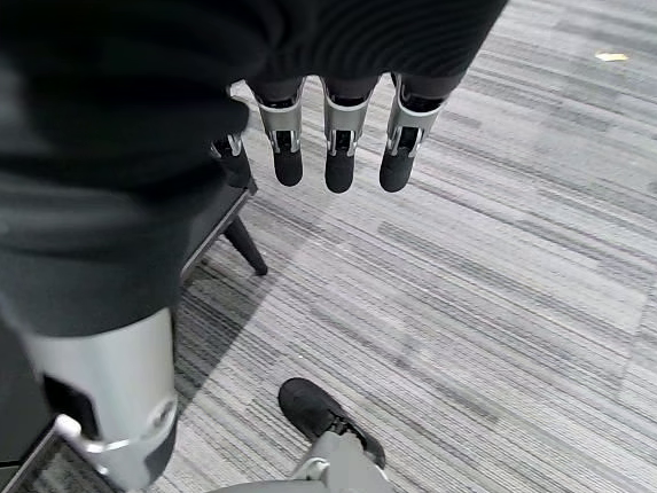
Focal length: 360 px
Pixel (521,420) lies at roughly 19.7 inches from the camera.
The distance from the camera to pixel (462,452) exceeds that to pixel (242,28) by 17.1 inches.
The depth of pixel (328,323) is 23.2 inches.
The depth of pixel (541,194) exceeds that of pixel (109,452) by 22.4 inches.
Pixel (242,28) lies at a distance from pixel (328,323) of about 22.0 inches.
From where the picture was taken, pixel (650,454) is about 18.4 inches away.
